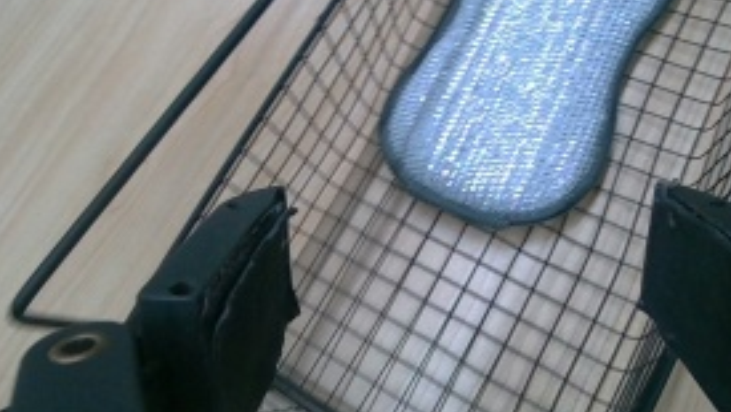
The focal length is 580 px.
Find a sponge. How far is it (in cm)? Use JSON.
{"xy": [540, 43], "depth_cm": 24.5}
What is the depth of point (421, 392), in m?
0.226
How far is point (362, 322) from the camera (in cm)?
24.0
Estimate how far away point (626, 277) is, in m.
0.224
